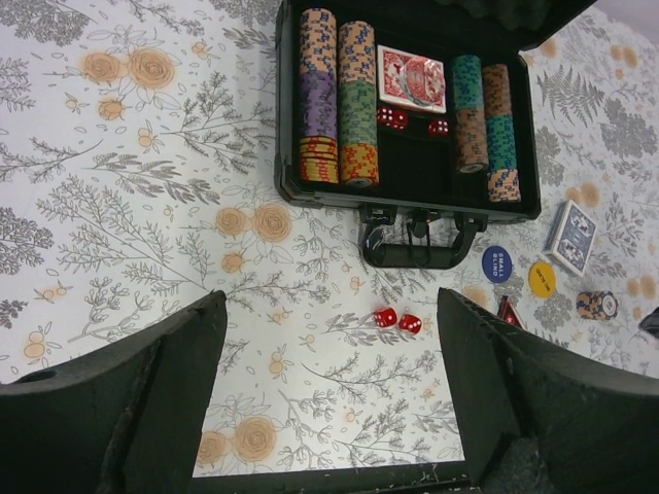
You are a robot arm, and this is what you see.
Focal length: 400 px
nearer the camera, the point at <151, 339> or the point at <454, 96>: point at <151, 339>
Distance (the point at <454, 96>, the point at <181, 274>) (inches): 14.6
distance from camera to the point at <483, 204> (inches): 18.0
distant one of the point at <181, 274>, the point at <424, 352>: point at <424, 352>
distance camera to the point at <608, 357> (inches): 22.6
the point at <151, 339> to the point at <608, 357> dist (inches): 26.0
